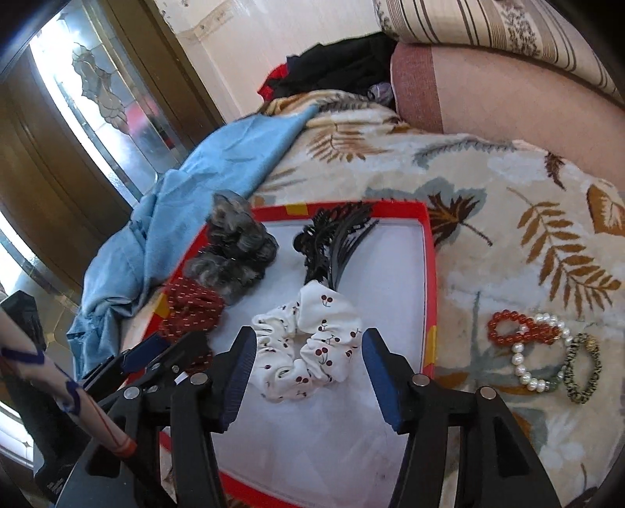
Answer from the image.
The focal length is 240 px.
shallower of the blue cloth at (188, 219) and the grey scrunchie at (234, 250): grey scrunchie
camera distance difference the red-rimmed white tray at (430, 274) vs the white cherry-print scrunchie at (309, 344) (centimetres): 2.7
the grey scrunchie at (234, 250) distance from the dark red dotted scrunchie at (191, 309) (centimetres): 6.7
